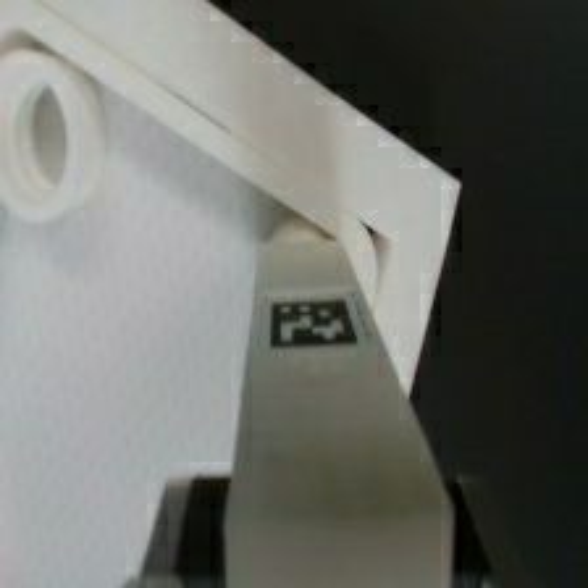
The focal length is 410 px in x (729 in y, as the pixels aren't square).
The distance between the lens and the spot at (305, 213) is 15 cm.
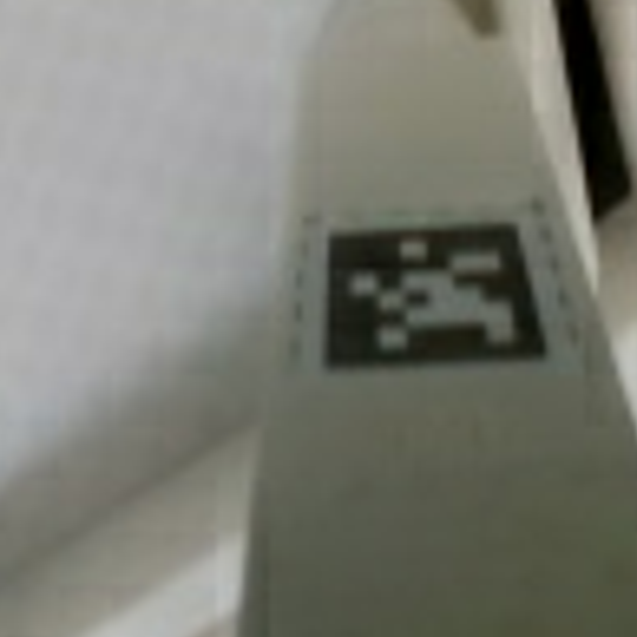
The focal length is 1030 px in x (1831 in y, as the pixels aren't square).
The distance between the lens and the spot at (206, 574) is 17 cm.
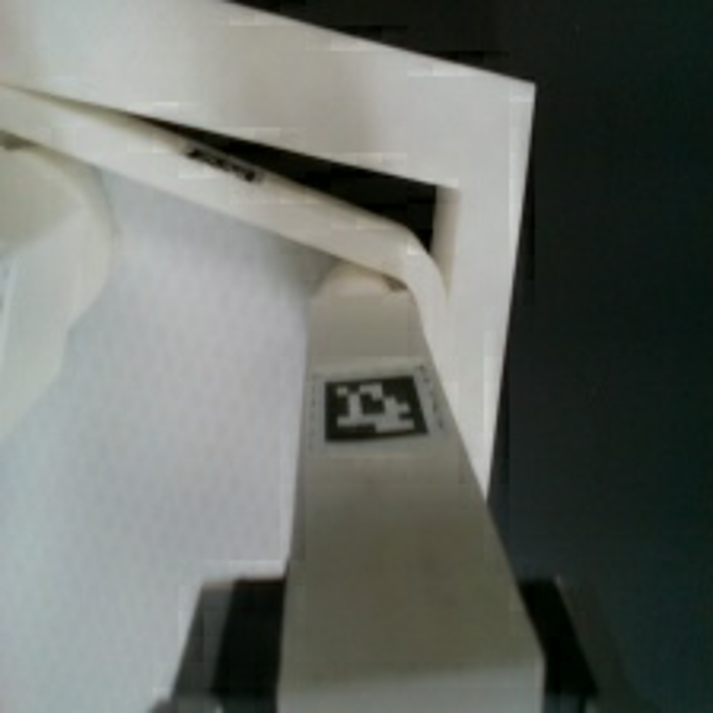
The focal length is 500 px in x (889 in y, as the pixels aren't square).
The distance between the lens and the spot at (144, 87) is 14 cm.
